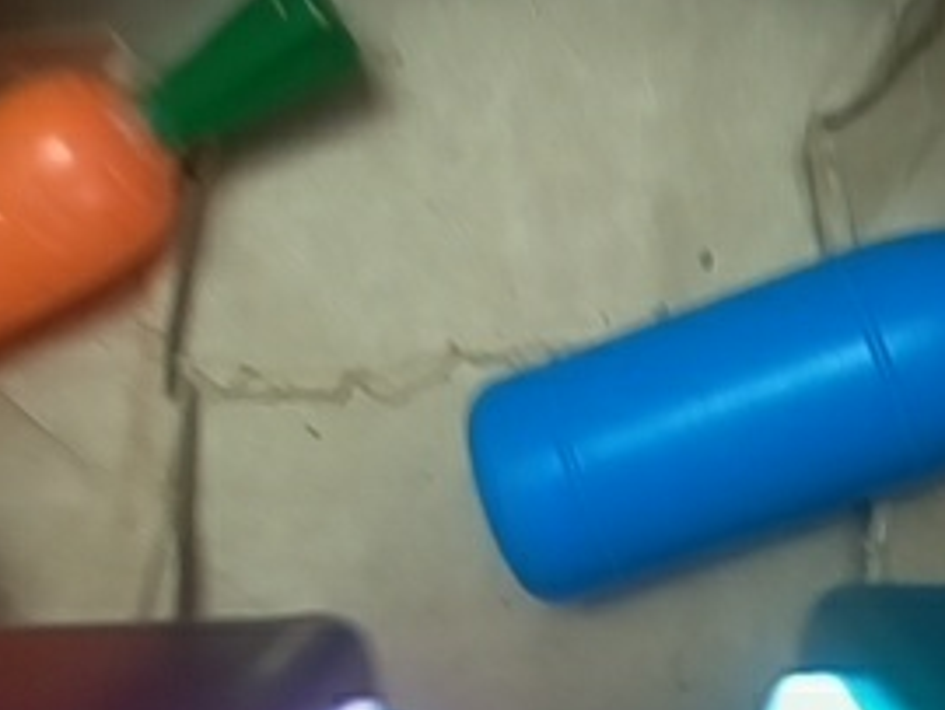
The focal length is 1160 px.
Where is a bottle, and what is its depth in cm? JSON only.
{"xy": [845, 379], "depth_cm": 14.8}
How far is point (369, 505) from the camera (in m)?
0.178
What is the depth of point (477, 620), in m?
0.176
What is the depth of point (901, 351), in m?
0.147
